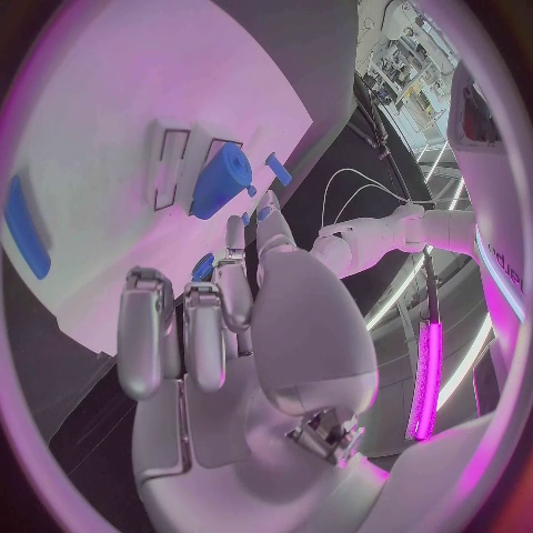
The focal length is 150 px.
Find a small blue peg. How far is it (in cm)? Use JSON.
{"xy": [279, 169], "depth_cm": 20.2}
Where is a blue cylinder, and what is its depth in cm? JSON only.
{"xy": [221, 180], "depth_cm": 10.3}
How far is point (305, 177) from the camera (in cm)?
65.0
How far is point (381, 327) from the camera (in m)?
2.528
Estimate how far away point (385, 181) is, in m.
0.508
